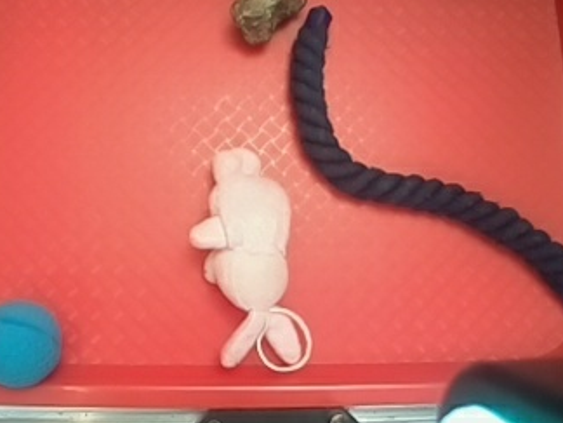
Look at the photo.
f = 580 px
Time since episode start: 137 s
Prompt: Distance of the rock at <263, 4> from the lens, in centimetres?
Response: 28.0

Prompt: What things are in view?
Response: In view are a pale pink stuffed animal, a dark twisted rope, a blue ball and a brownish rock-like lump, all in a red tray, with part of a dark object at the bottom edge.

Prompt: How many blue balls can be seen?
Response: There is one blue ball.

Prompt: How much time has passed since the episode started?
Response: 137 seconds have passed since the episode started.

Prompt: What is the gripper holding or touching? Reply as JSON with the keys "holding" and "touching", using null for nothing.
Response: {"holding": null, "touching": null}

